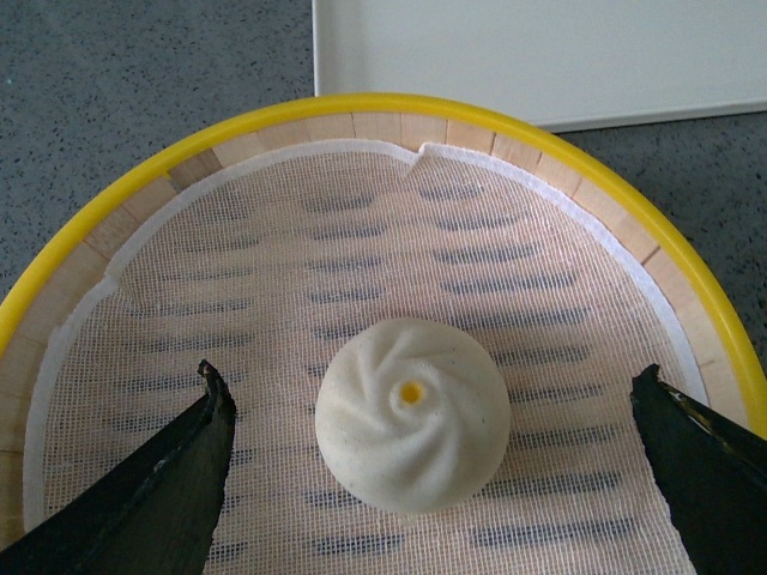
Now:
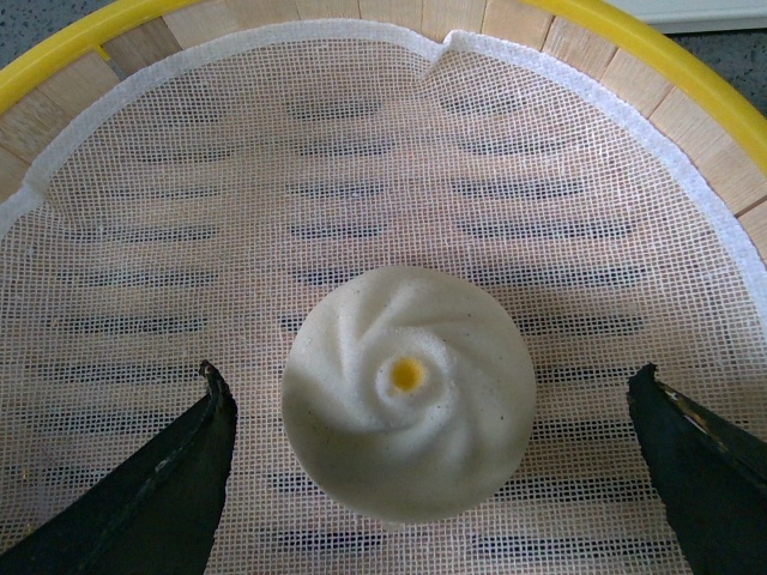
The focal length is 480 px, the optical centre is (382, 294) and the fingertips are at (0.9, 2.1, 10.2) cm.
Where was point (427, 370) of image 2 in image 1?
[426, 388]
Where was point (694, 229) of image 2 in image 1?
[617, 275]
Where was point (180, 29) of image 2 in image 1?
[223, 154]
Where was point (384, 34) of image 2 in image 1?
[373, 147]
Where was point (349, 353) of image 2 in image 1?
[368, 381]
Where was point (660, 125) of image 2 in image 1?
[581, 202]
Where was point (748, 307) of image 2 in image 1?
[661, 330]
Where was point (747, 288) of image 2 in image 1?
[658, 316]
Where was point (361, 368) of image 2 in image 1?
[378, 390]
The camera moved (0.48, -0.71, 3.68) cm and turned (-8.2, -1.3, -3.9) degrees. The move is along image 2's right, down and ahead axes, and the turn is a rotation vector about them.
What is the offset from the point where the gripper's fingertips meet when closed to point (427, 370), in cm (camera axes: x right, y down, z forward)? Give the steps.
Match in image 1: (426, 388)
Lens distortion: small
With the camera's turn undone = (426, 388) rotated by (8.2, 1.3, 3.9) degrees = (432, 321)
Shift in y = 321 − 370 = -49 px
Pixels from centre = 321 − 294 = 27 px
Depth = (focal length × move down − pixels from centre × move ahead) / shift = (480 × (-0.71) − 27 × 3.68) / (-49) = (-340.8 − 99.36) / (-49) = -440.16 / (-49) = 9.0 cm
Right of the camera = (x − centre x) × depth / focal length = (427 − 382) × 9.0 / 480 = 0.8 cm
Down from the camera = (y − centre y) × depth / focal length = (370 − 294) × 9.0 / 480 = 1.4 cm
From the fingertips = (right, down, depth) − fingertips = (0.8, 1.4, 9.0) − (0.9, 2.1, 10.2) = (-0.1, -0.7, -1.2) cm
Would closing now pinch that exact spot? maybe
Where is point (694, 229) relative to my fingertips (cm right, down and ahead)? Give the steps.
Match in image 1: (617, 275)
Lens distortion: small
With the camera's turn undone = (617, 275) rotated by (8.2, 1.3, 3.9) degrees = (637, 222)
Shift in x = 637 − 694 = -57 px
Pixels from centre = 637 − 382 = 255 px
Depth = (focal length × move right − pixels from centre × move ahead) / shift = (480 × 0.48 − 255 × 3.68) / (-57) = (230.4 − 938.4) / (-57) = -708 / (-57) = 12.4 cm
Right of the camera = (x − centre x) × depth / focal length = (694 − 382) × 12.4 / 480 = 8.1 cm
Down from the camera = (y − centre y) × depth / focal length = (229 − 294) × 12.4 / 480 = -1.7 cm
From the fingertips = (right, down, depth) − fingertips = (8.1, -1.7, 12.4) − (0.9, 2.1, 10.2) = (7.2, -3.8, 2.2) cm
Would closing now pinch that exact spot? no
